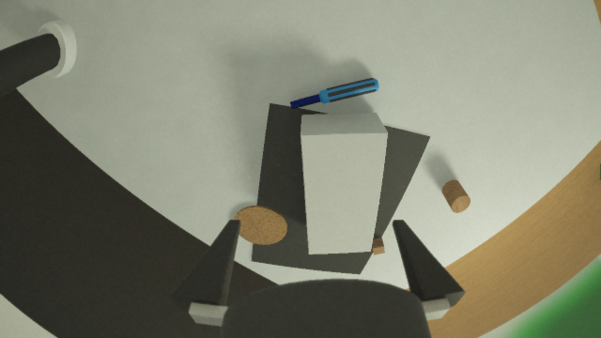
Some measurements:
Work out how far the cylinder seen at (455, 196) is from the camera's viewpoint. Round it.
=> 36cm.
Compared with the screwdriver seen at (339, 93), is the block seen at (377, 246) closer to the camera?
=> No.
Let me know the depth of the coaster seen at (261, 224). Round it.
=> 44cm.
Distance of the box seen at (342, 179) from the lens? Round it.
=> 32cm.
